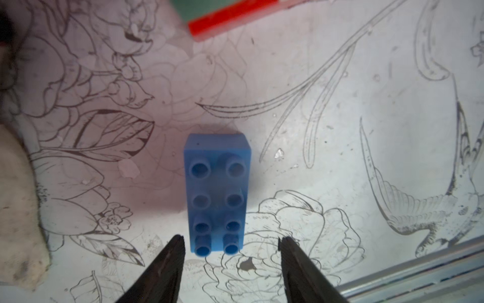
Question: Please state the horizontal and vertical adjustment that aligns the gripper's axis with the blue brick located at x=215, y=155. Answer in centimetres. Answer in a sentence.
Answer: To center the blue brick located at x=215, y=155 on the tool axis, the gripper moves 0.9 cm to the left and 5.1 cm up.

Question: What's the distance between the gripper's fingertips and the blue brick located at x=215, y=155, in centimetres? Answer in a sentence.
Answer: The blue brick located at x=215, y=155 is located 5.2 cm from the end effector's fingertips.

